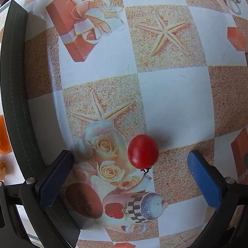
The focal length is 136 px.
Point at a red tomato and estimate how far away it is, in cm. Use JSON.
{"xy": [143, 151], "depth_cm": 8.7}
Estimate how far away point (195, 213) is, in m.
0.112
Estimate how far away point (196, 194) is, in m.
0.109
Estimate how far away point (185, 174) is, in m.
0.106
